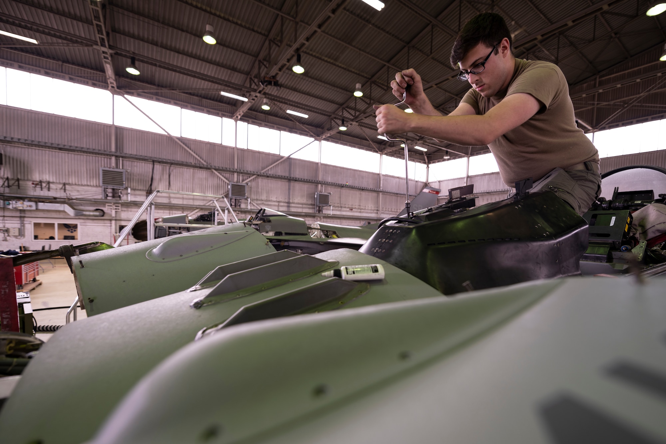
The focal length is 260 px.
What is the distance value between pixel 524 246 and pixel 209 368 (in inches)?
60.3

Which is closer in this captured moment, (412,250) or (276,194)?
(412,250)

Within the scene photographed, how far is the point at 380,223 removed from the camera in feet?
6.61

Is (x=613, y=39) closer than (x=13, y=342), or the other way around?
(x=13, y=342)

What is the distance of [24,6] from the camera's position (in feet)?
28.6

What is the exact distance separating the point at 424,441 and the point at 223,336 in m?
0.31

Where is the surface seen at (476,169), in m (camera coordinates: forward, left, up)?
(19.88, -11.02, 4.03)

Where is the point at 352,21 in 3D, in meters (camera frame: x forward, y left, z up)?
(10.02, -0.74, 7.77)

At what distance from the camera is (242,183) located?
46.9 ft

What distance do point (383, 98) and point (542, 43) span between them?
23.2 ft

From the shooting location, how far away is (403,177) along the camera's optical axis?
2094 cm

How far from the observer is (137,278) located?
1.90m

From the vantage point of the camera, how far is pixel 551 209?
1513 mm

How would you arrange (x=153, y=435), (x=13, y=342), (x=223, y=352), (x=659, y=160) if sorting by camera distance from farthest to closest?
1. (x=659, y=160)
2. (x=13, y=342)
3. (x=223, y=352)
4. (x=153, y=435)

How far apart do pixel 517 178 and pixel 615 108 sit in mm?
19575

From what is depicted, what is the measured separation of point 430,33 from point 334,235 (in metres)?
10.4

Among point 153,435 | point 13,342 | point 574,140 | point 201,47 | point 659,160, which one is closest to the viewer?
point 153,435

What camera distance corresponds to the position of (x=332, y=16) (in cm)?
819

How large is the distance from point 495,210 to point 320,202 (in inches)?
598

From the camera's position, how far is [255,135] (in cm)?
1514

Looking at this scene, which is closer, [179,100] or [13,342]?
[13,342]

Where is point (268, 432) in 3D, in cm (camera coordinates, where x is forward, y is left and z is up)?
(33, 8, -27)

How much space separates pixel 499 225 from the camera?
136 centimetres
